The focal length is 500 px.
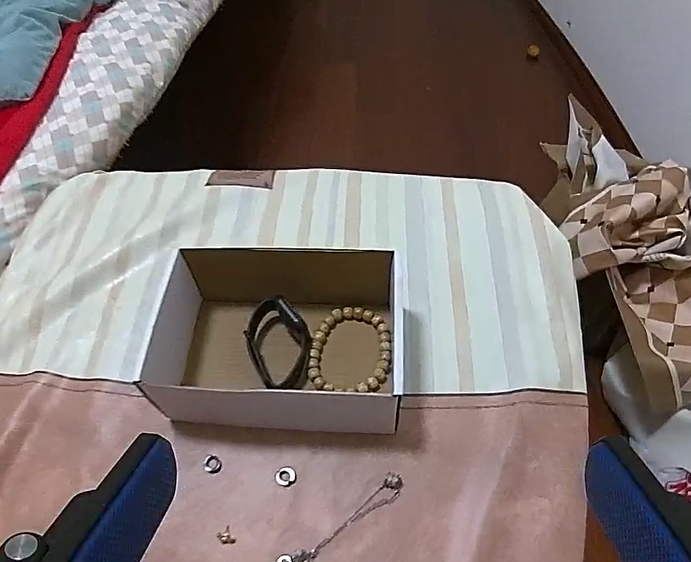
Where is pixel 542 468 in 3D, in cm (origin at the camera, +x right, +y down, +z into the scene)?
(14.6, 14.1, 33.8)

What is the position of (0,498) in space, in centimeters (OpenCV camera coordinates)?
(-29.9, 18.0, 32.6)

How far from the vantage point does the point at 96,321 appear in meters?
0.436

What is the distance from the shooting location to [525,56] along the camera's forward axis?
5.282ft

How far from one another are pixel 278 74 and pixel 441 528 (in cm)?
152.0

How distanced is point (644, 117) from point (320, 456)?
1.217 metres

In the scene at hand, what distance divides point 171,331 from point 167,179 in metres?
0.248

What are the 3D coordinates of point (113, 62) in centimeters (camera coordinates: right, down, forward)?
(-39.6, -36.8, 72.9)

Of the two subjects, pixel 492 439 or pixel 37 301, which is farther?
pixel 37 301

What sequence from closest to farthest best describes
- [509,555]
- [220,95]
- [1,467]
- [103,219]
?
[509,555] < [1,467] < [103,219] < [220,95]

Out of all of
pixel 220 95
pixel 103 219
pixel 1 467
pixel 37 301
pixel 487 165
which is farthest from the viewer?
pixel 220 95

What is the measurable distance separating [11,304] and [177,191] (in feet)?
0.740

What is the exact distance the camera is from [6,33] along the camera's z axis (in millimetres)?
642

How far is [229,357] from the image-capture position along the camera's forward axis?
0.409 metres

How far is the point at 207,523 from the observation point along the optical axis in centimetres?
32.6

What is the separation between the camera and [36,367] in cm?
40.5

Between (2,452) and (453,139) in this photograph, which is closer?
(2,452)

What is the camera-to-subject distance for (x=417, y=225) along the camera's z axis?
0.489 m

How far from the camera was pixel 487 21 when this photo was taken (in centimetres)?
179.2

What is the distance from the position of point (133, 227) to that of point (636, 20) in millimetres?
1290

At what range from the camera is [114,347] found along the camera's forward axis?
0.419 m

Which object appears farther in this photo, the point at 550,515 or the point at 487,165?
the point at 487,165

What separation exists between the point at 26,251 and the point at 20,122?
24.7cm
